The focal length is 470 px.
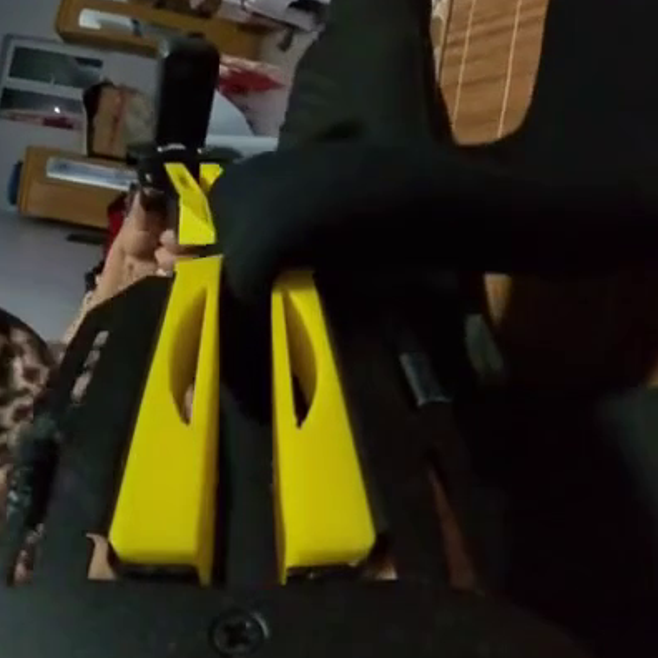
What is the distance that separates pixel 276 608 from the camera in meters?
0.051

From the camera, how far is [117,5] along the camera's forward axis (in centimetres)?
342.7

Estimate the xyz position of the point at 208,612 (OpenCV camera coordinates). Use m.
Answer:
(-0.013, 0.034, 0.050)

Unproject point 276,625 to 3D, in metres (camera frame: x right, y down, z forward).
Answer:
(-0.005, 0.035, 0.050)

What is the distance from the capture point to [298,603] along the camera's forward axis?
52 mm

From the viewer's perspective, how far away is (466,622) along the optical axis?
53 mm

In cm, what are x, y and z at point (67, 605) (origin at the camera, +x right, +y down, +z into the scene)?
(-3.0, 3.5, 4.6)

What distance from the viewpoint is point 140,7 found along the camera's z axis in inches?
138.54

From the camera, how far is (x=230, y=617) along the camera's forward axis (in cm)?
5.0

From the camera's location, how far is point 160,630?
4.7 centimetres

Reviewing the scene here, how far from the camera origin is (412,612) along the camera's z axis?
5.3 cm

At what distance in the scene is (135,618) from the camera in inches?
1.85
